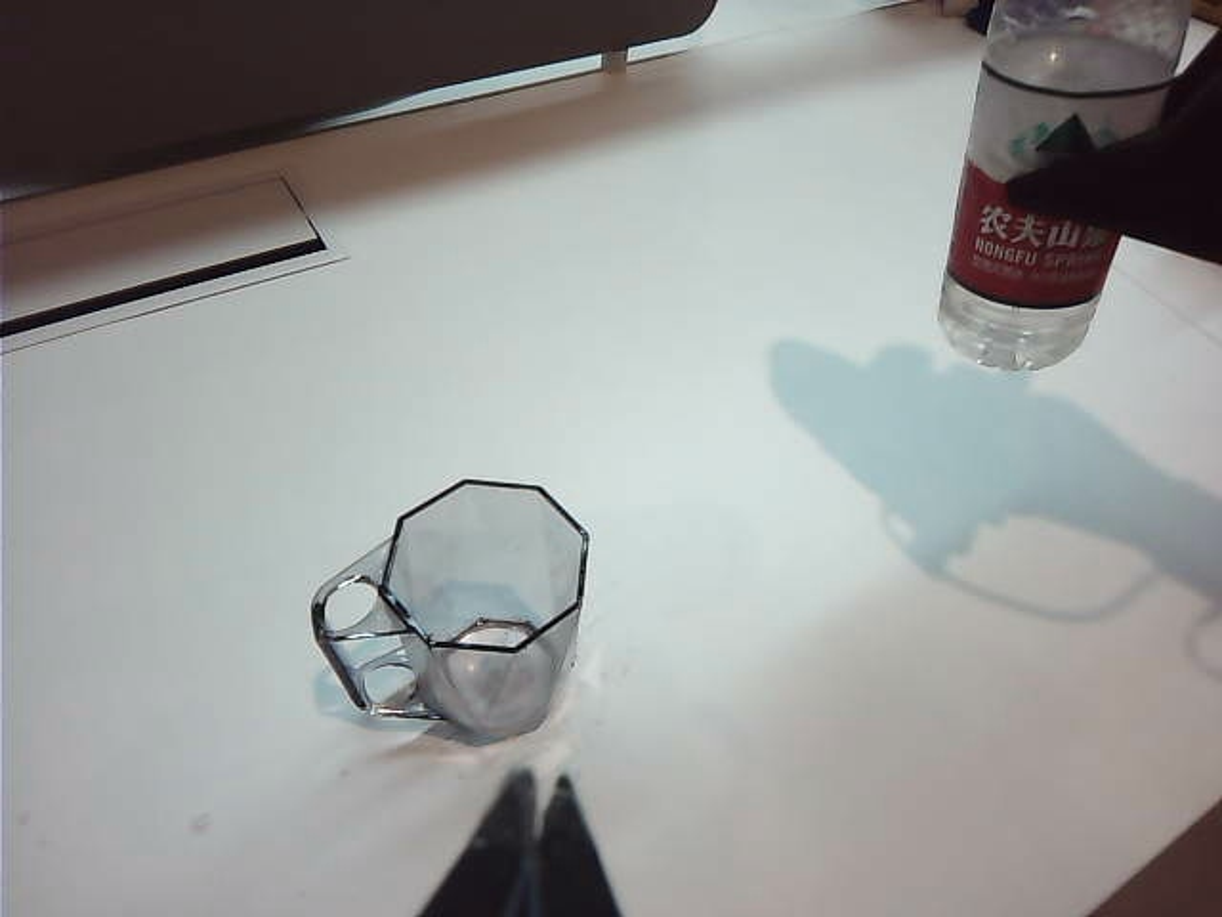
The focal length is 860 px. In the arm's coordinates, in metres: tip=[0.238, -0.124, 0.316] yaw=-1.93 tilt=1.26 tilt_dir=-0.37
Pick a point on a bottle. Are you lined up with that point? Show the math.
Bottle: at (1037, 211)
Going straight down, the gripper lands: below the picture
Offset right in the picture: about 0.160 m
Offset up in the picture: about 0.256 m
Picture right, in the arm's axes = (cos(yaw), sin(yaw)) = (cos(-1.93), sin(-1.93)) = (-0.352, -0.936)
Picture up, in the arm's axes = (-sin(yaw), cos(yaw)) = (0.936, -0.352)
Move = offset right * picture right + offset up * picture up = 0.160 * (-0.352, -0.936) + 0.256 * (0.936, -0.352) = (0.183, -0.240) m
Target = tip + move = (0.238, -0.124) + (0.183, -0.240) = (0.421, -0.364) m
Length of the move = sqrt(0.183^2 + (-0.240)^2) = 0.302 m
Lined up (within 0.02 m)? 0.302 >= 0.02, so no
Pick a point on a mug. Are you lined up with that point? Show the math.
Mug: at (489, 602)
Going straight down, the gripper lands: below the picture
Offset right in the picture: about -0.050 m
Offset up in the picture: about 0.199 m
Picture right, in the arm's axes = (cos(yaw), sin(yaw)) = (cos(-1.93), sin(-1.93)) = (-0.352, -0.936)
Picture up, in the arm's axes = (-sin(yaw), cos(yaw)) = (0.936, -0.352)
Move = offset right * picture right + offset up * picture up = -0.050 * (-0.352, -0.936) + 0.199 * (0.936, -0.352) = (0.204, -0.023) m
Target = tip + move = (0.238, -0.124) + (0.204, -0.023) = (0.442, -0.147) m
Length of the move = sqrt(0.204^2 + (-0.023)^2) = 0.205 m
Lined up (within 0.02 m)? 0.205 >= 0.02, so no
